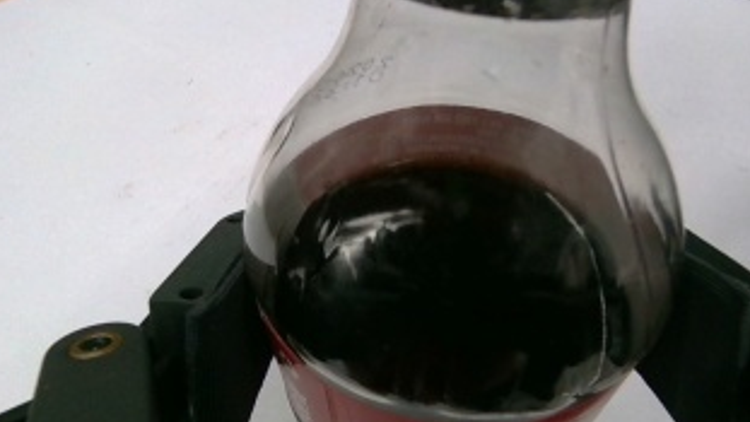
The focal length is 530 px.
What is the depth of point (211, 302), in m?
0.076
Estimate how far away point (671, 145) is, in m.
0.286
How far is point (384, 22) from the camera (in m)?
0.063
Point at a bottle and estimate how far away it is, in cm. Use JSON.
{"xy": [464, 223], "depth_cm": 6.6}
